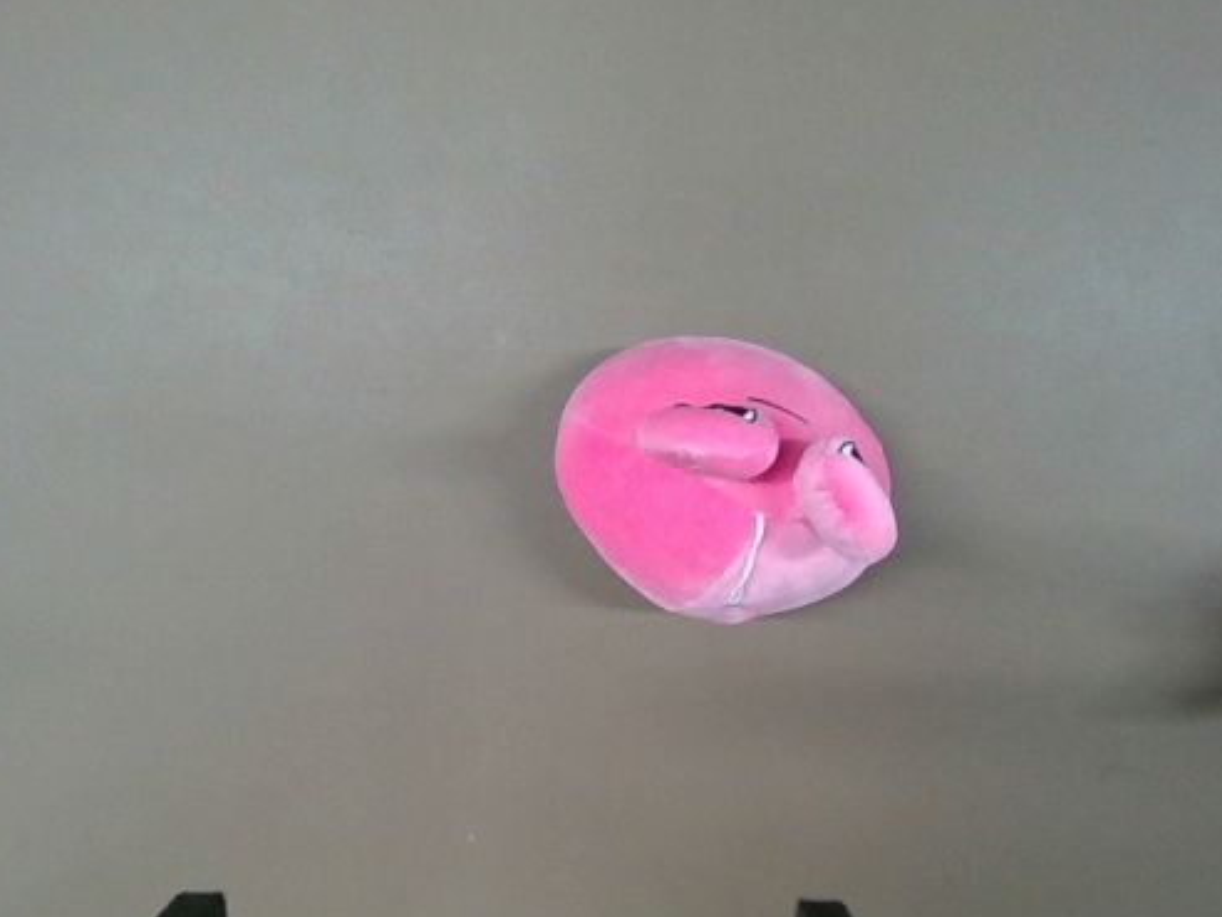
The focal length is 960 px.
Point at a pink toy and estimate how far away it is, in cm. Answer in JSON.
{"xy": [722, 474], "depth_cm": 43.6}
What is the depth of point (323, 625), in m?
0.64
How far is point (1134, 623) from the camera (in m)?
0.60
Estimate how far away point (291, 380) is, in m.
0.61
